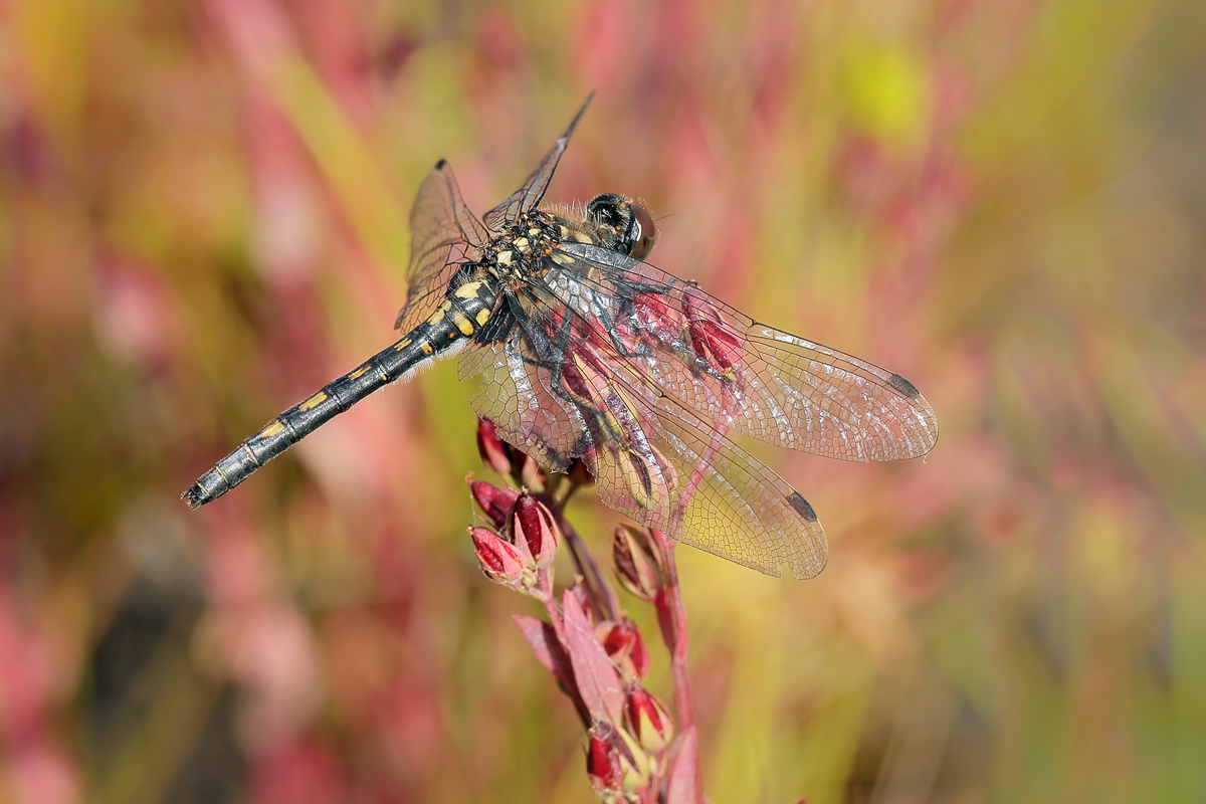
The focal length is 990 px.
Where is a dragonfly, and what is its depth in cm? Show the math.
Location: (616, 375)
Edges: (405, 303), (924, 453)
Apparent size = √((924 - 405)² + (453 - 303)²) = 540 px
True size ≈ 3.8 cm
Distance = focal length · true size / apparent size = 990 · 3.8 / 540 = 7.0 cm
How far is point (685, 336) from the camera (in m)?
0.07
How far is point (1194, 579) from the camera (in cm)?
10.2
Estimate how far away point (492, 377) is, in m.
0.07
